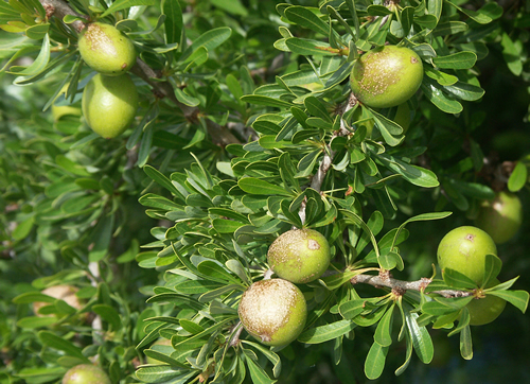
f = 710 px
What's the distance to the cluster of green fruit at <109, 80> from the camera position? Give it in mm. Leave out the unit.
337
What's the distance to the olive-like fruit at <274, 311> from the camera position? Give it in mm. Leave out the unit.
280
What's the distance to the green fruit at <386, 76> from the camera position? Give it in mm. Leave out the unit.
288
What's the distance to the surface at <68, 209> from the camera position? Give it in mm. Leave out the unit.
426
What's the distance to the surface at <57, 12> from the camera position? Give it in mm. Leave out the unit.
319
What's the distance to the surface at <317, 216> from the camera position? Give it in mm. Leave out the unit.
306
